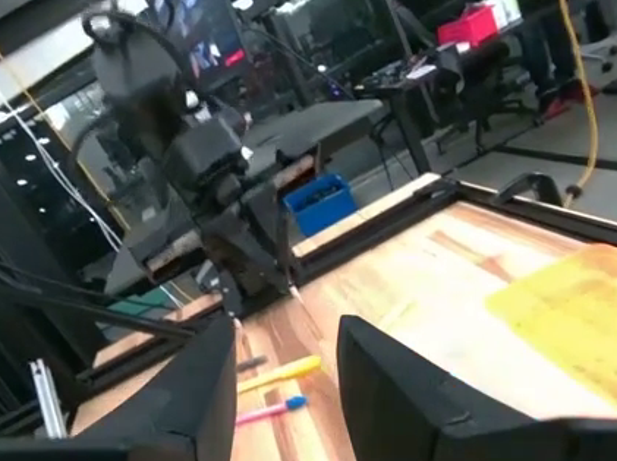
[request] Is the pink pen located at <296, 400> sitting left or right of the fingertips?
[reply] right
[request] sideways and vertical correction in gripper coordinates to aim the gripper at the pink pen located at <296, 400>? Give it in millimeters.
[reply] 52 right, 285 down
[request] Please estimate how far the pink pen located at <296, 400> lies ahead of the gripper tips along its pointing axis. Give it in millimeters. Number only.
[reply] 341
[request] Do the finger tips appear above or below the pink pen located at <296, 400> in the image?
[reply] above
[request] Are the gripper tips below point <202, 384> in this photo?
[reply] no
